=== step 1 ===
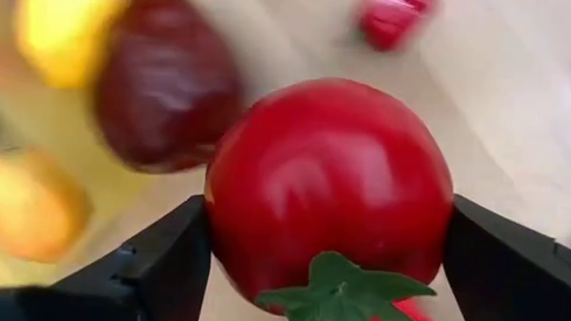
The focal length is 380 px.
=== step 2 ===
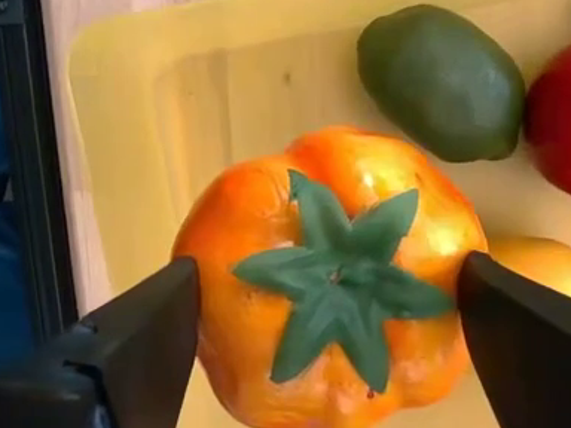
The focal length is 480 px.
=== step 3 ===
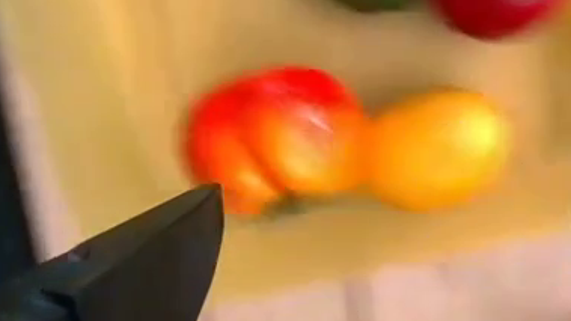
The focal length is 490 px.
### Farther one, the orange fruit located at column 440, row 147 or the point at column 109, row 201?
point at column 109, row 201

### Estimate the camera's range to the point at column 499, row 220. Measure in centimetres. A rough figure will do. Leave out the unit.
27

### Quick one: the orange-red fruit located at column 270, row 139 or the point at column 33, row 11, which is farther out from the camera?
point at column 33, row 11

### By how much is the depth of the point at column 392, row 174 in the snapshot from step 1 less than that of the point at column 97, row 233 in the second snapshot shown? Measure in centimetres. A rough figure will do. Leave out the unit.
18

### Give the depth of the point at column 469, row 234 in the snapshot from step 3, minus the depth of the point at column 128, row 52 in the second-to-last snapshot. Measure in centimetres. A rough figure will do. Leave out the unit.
5

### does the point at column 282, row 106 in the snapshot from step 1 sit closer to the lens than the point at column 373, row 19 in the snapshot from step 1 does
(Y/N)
Y

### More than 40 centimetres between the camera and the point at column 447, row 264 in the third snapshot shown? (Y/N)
N

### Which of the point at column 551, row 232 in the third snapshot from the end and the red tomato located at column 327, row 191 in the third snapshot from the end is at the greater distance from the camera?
point at column 551, row 232 in the third snapshot from the end

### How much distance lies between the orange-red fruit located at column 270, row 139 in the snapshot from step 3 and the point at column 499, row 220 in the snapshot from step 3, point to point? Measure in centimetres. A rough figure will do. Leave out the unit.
15

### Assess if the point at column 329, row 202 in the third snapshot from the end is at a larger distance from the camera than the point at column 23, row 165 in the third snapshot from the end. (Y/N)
N

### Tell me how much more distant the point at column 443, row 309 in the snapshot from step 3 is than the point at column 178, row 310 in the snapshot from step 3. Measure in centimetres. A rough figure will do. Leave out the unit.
21

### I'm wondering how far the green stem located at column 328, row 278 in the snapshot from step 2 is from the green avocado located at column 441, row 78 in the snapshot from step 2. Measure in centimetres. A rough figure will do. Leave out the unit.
11

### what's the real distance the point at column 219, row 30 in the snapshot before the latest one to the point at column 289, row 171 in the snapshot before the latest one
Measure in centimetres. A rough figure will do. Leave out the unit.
15

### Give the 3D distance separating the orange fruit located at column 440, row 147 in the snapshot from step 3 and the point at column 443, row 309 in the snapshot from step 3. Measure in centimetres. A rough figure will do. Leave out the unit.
13

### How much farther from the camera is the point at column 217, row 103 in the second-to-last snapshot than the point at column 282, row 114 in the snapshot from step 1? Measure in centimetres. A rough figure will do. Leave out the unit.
15

